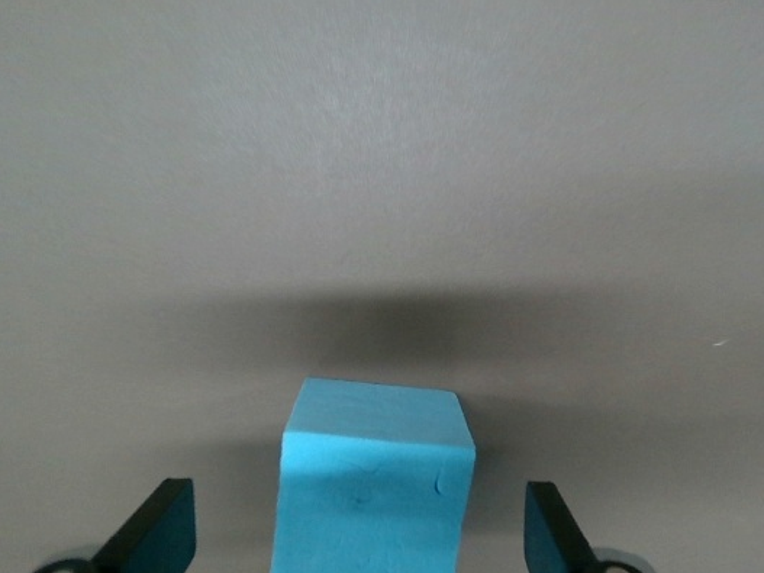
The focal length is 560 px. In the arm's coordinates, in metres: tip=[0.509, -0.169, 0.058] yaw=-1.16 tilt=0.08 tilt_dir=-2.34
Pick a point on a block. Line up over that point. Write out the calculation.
Block: at (379, 457)
Going straight down, the gripper lands at: (363, 476)
Error right in the picture ≈ 0.006 m
Error up in the picture ≈ 0.005 m
Picture right, in the arm's axes = (cos(yaw), sin(yaw)) = (cos(-1.16), sin(-1.16)) = (0.399, -0.917)
Picture up, in the arm's axes = (-sin(yaw), cos(yaw)) = (0.917, 0.399)
Move = error right × picture right + error up × picture up = 0.006 × (0.399, -0.917) + 0.005 × (0.917, 0.399) = (0.007, -0.004) m
Goal = tip + move = (0.509, -0.169) + (0.007, -0.004) = (0.516, -0.173) m
Distance to move = √(0.007² + (-0.004)²) = 0.008 m
Already lined up (within 0.02 m)? 0.008 < 0.02, so yes
